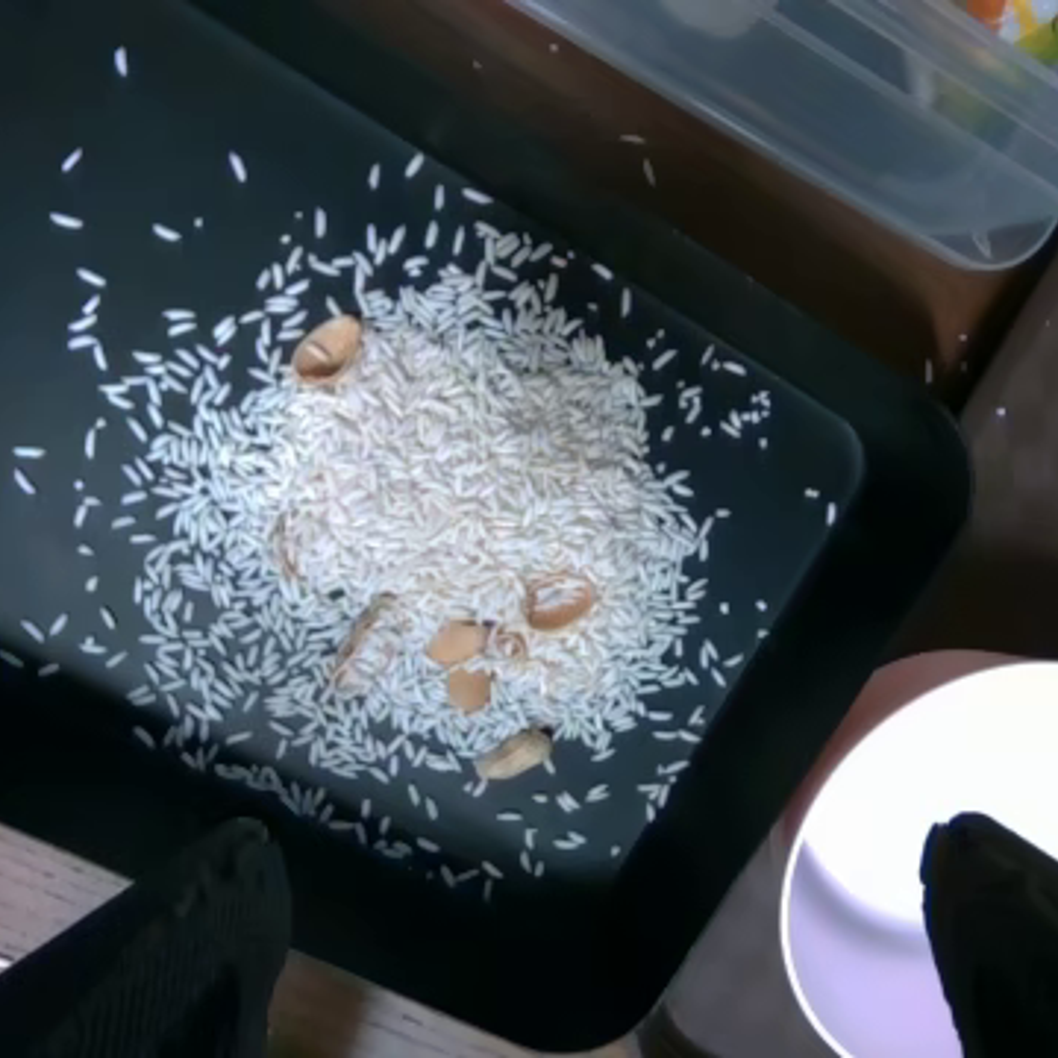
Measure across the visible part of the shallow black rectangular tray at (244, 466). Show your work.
Actual size ≈ 18.8 cm
Opposite edges: (81, 849), (415, 68)
Size in pixels = √((415 − 81)² + (849 − 68)²) = 849 px
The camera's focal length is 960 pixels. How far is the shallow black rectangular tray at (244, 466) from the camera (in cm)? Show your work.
Distance from the camera = focal length × actual size / size in pixels = 960 × 18.8 / 849 = 21.3 cm
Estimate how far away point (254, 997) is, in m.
0.087
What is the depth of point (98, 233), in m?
0.222
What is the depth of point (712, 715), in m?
0.267
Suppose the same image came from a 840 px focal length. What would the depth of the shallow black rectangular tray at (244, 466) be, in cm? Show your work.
Distance from the camera = focal length × actual size / size in pixels = 840 × 18.8 / 849 = 18.6 cm
